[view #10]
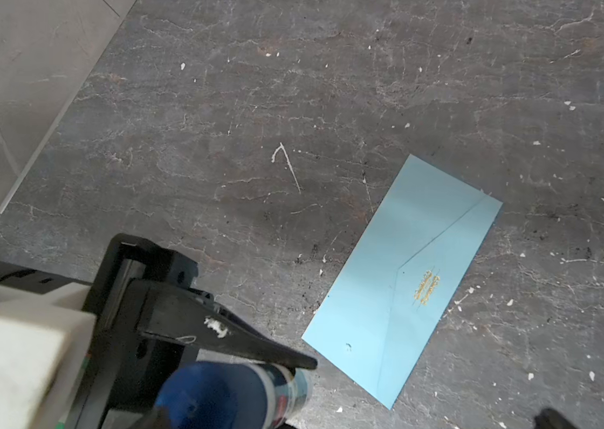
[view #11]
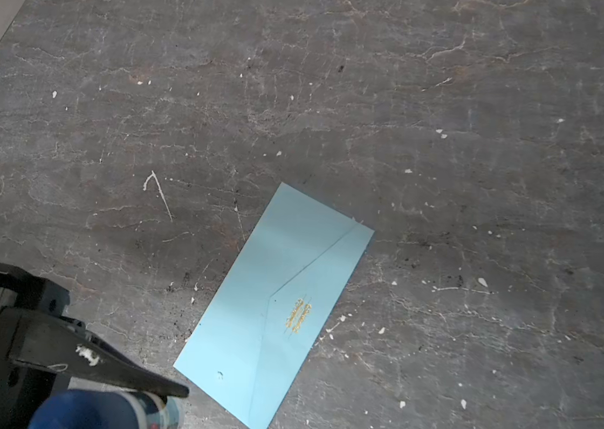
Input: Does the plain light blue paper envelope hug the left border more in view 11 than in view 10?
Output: yes
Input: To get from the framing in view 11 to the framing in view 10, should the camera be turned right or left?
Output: left
